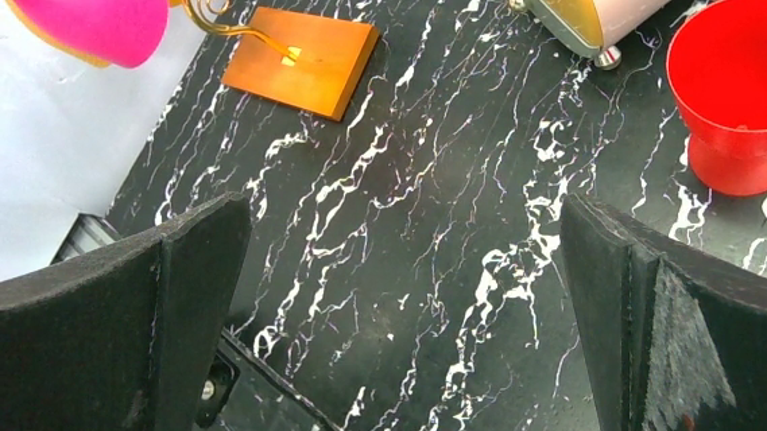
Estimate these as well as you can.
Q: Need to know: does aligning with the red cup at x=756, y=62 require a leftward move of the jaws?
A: No
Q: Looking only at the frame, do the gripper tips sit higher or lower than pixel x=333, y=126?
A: The gripper tips are lower in the frame.
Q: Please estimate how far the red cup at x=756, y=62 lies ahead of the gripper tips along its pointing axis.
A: Around 6.5 inches to go.
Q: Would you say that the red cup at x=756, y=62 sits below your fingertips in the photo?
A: No.
